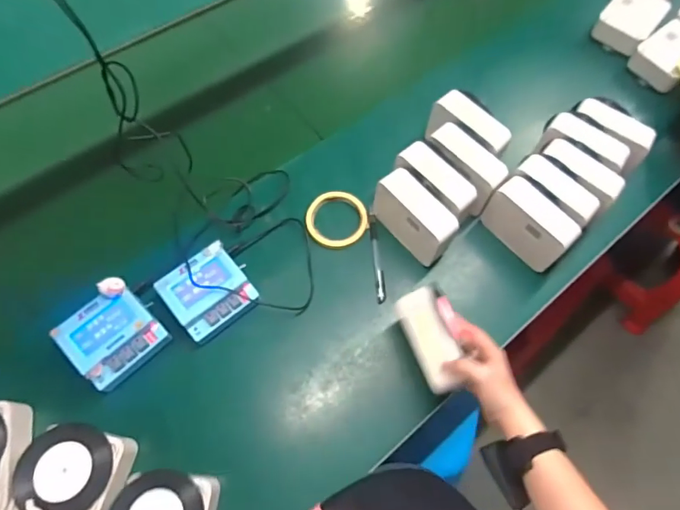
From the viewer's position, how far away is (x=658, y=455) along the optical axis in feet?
4.477

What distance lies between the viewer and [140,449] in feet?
1.962

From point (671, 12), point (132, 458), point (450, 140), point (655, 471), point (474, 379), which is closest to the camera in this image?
point (474, 379)

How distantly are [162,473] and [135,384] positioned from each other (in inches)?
4.93

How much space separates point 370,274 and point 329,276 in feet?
0.203

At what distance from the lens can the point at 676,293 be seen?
1.170 m

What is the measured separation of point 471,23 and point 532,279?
0.563 m

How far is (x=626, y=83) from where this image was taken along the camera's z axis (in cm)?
84.6

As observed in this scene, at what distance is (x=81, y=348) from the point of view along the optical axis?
1.948 feet

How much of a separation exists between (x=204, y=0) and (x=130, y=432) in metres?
0.827

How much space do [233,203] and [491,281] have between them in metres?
0.419

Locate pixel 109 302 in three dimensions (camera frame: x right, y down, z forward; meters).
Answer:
(-0.297, 0.061, 0.611)

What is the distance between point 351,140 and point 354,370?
388 mm

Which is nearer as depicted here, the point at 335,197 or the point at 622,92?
the point at 335,197

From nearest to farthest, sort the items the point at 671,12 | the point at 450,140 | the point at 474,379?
the point at 474,379 < the point at 450,140 < the point at 671,12

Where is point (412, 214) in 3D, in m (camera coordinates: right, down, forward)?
(0.101, -0.056, 0.616)

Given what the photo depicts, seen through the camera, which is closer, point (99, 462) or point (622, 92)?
point (99, 462)

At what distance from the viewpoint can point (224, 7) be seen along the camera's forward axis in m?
0.920

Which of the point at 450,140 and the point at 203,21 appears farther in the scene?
the point at 203,21

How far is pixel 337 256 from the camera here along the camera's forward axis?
68.7 cm

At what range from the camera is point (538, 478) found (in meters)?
0.431

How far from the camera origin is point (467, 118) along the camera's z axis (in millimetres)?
673

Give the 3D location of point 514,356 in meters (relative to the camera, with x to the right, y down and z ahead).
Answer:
(0.378, 0.218, 0.945)
